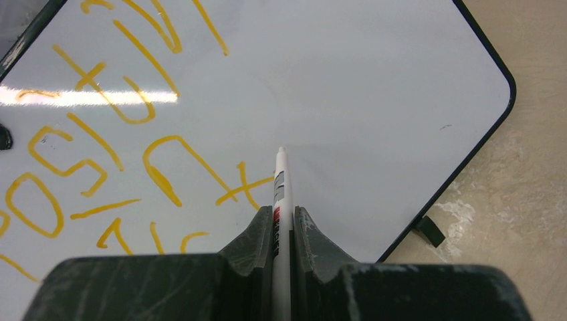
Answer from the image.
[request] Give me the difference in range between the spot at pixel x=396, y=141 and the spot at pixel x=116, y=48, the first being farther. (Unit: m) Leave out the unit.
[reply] 0.052
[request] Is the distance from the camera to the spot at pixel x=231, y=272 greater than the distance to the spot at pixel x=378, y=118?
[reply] no
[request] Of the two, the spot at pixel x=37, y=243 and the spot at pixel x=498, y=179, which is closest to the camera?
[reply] spot at pixel x=37, y=243
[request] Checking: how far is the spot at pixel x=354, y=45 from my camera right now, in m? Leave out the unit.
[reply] 0.204
